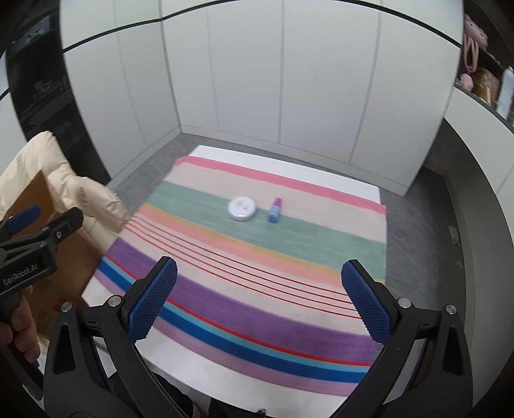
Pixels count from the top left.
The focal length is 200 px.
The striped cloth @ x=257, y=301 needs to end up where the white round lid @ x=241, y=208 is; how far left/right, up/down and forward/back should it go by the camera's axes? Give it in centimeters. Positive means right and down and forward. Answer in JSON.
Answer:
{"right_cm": -3.2, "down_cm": -14.7, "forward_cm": 10.9}
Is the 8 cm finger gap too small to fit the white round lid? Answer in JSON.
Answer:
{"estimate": false}
